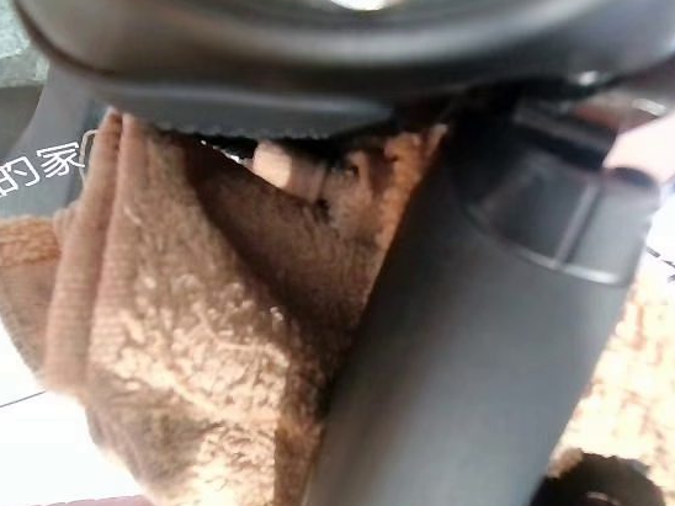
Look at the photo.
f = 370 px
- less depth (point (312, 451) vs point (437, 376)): point (437, 376)
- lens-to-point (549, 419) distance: 2.4 in
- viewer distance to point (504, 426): 2.3 in
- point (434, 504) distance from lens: 2.5 in
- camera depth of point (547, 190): 2.0 in
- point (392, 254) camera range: 2.7 in
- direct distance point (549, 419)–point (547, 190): 1.5 in
